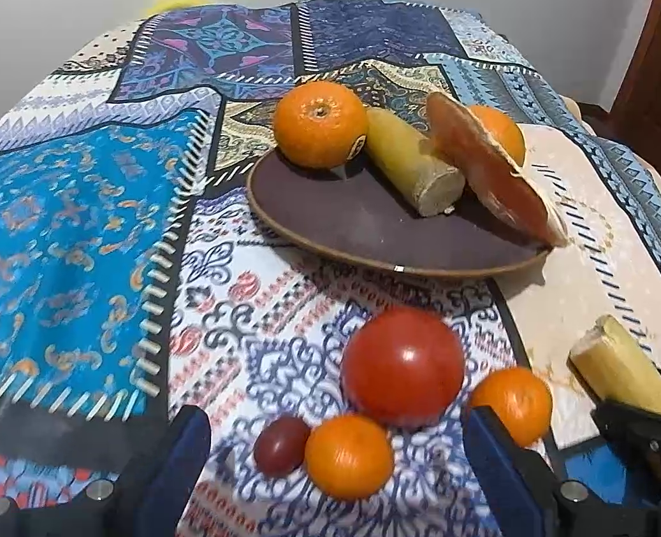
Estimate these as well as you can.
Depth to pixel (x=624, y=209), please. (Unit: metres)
0.261 meters
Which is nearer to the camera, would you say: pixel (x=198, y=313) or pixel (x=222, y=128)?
pixel (x=198, y=313)
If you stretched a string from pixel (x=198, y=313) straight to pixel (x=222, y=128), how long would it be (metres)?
0.198 meters
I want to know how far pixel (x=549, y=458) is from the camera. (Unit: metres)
0.139 meters
